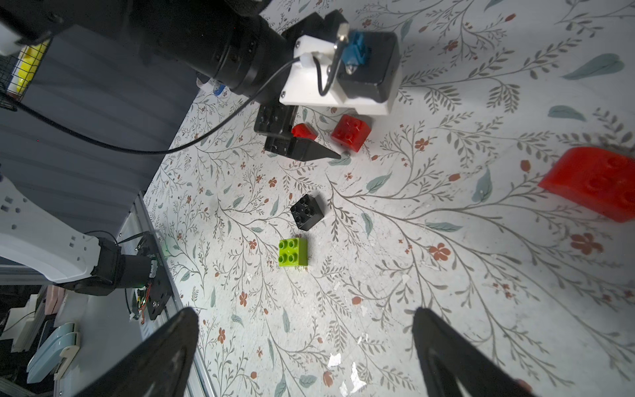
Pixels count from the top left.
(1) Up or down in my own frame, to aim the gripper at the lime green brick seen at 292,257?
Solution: Down.
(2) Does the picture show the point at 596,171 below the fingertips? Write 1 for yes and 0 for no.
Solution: 0.
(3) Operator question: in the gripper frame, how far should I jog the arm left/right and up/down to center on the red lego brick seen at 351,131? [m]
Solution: 0.053 meters right / 0.029 meters up.
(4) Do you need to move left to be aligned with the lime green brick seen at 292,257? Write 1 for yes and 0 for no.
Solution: 1
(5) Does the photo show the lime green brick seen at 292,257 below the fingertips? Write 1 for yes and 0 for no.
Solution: 0.
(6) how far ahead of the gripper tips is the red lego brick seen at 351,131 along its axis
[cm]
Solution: 22.1 centimeters.
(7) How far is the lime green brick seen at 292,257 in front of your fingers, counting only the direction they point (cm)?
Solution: 15.1 centimeters.
